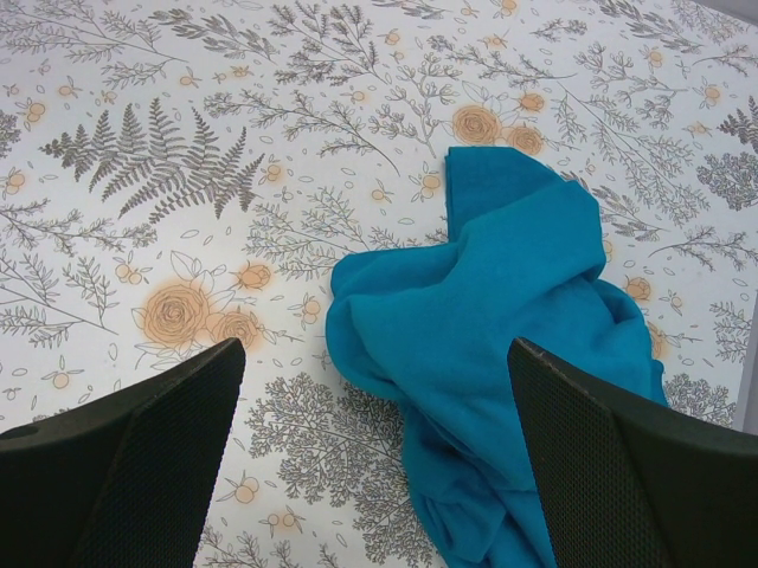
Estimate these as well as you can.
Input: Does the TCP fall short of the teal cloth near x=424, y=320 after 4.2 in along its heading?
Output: no
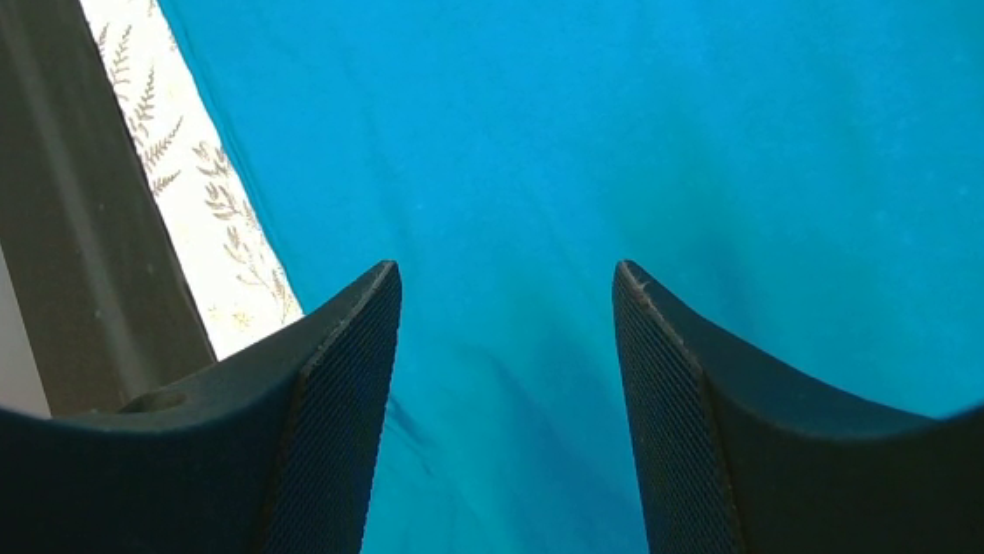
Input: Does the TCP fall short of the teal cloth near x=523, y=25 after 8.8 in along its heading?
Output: no
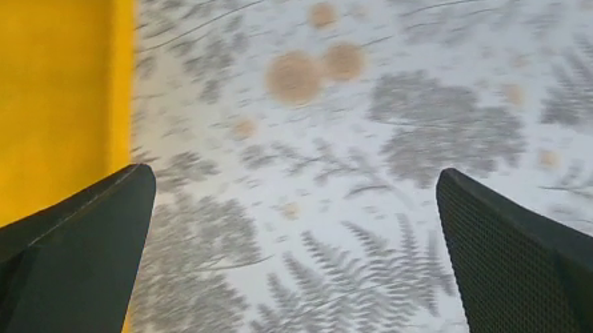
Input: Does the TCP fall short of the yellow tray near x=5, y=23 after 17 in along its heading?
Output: no
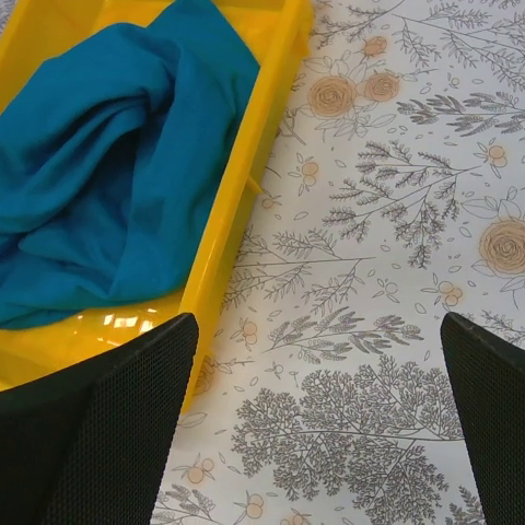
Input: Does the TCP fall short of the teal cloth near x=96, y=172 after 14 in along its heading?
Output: no
